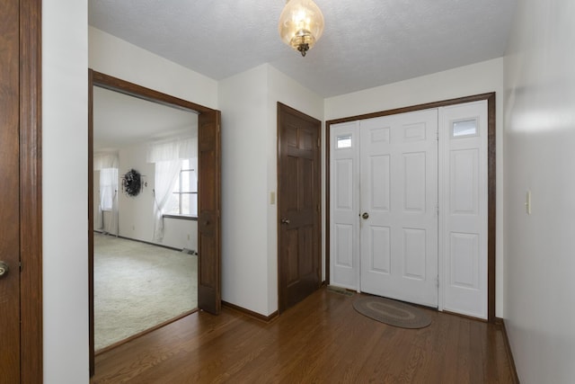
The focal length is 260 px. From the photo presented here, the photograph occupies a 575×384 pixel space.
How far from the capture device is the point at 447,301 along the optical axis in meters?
2.68

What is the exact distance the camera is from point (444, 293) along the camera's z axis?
2.70 meters

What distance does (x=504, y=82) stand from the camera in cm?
235

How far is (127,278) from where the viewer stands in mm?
3762

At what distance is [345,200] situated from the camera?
3.32 m

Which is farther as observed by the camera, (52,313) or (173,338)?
(173,338)

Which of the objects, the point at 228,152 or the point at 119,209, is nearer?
the point at 228,152

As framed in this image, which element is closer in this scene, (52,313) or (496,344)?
(52,313)

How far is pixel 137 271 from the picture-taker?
162 inches

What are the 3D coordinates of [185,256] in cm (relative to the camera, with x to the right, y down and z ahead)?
(-197, 125, 504)

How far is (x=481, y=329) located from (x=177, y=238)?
5199mm

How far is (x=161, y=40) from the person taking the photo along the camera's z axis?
2129 mm

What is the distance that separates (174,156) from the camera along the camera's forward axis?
216 inches

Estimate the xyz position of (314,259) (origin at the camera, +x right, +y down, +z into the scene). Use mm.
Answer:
(346, 852, 3287)

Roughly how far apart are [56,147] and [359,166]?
9.16ft

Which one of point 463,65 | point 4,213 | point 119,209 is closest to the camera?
point 4,213

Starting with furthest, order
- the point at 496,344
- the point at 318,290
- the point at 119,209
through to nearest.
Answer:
the point at 119,209 > the point at 318,290 > the point at 496,344

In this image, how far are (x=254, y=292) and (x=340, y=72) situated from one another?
242 centimetres

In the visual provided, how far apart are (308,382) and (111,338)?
1.71 m

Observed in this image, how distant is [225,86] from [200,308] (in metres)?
2.43

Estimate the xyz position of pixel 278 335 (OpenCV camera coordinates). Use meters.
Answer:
(-0.08, 1.27, 2.30)

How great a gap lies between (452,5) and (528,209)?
4.59ft

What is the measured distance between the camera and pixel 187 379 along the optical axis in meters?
1.76
